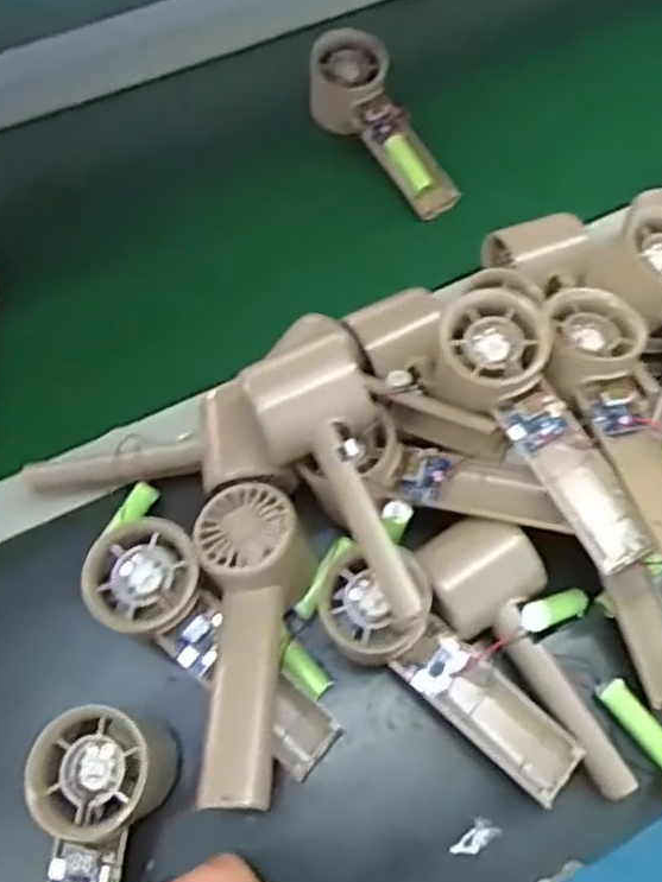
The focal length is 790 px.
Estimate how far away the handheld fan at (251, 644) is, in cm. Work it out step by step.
Endpoints: (251, 479), (258, 811)
Real size ≈ 17.4 cm
Apparent size = √((258 − 251)² + (811 − 479)²) = 332 px
Distance = focal length × real size / apparent size = 790 × 17.4 / 332 = 41.4 cm
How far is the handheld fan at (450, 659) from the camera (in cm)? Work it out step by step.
Endpoints: (321, 580), (569, 780)
Real size ≈ 17.0 cm
Apparent size = √((569 − 321)² + (780 − 580)²) = 319 px
Distance = focal length × real size / apparent size = 790 × 17.0 / 319 = 42.1 cm
